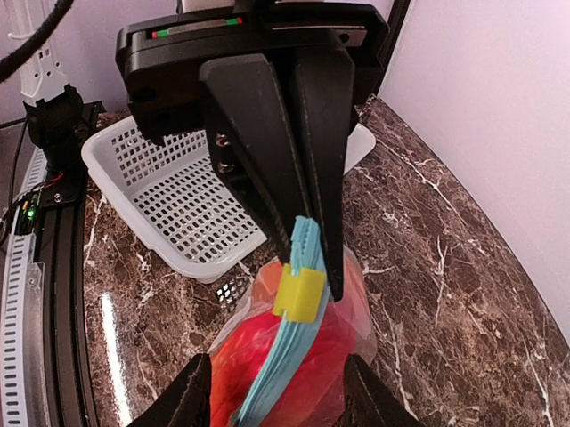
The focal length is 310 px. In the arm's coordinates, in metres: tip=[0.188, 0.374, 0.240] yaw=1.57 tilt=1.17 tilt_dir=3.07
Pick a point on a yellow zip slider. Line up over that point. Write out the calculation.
Yellow zip slider: at (299, 293)
Going straight down, the gripper lands at: (277, 368)
Gap right in the image ≈ 0.000 m
Gap up in the image ≈ 0.012 m
Image right, in the arm's axes = (cos(yaw), sin(yaw)) = (cos(1.57), sin(1.57)) = (0.001, 1.000)
Image up, in the arm's axes = (-sin(yaw), cos(yaw)) = (-1.000, 0.001)
Move = gap right × image right + gap up × image up = 0.000 × (0.001, 1.000) + 0.012 × (-1.000, 0.001) = (-0.012, 0.000) m
Target = tip + move = (0.188, 0.374) + (-0.012, 0.000) = (0.176, 0.374) m
Distance to move = √((-0.012)² + 0.000²) = 0.012 m
Lined up before moving (within 0.02 m)? 0.012 < 0.02, so yes
